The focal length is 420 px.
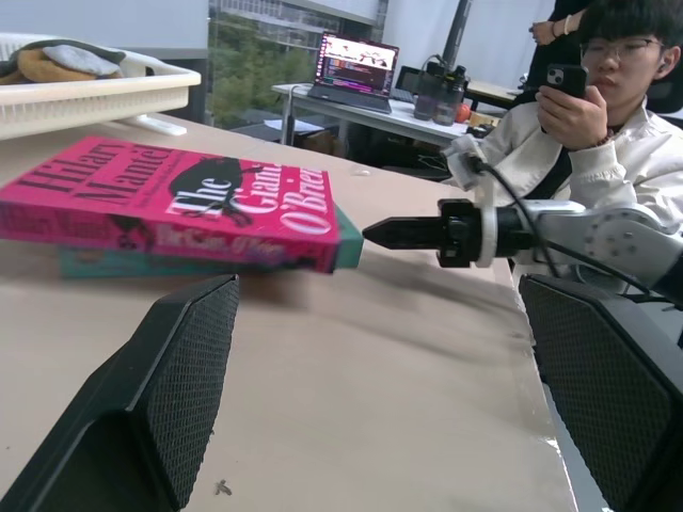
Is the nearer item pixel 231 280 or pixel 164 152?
pixel 231 280

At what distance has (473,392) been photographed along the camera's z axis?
0.284 metres

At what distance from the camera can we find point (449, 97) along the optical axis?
56.66 inches

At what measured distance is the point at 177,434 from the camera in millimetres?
68

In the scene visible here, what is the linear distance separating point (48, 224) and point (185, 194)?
0.092 m

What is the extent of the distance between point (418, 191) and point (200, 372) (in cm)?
60.1

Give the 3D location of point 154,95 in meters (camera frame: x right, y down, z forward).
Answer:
(-0.240, -0.208, 0.531)

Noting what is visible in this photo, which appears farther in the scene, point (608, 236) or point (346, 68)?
point (346, 68)

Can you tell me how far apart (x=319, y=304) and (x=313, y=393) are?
9.4 cm

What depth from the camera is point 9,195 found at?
10.57 inches

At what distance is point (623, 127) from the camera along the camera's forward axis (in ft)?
2.958

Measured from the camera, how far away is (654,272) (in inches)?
12.86

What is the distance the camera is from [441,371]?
0.296 m

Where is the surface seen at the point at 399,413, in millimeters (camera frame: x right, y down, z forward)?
(35, 95, 256)

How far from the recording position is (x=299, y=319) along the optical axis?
319mm

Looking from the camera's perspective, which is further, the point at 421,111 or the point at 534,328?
the point at 421,111

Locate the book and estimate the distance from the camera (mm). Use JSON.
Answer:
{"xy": [171, 204], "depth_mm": 305}

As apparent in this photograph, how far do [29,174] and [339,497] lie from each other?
30.5 centimetres

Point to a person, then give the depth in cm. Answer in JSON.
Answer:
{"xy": [598, 118], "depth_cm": 77.4}
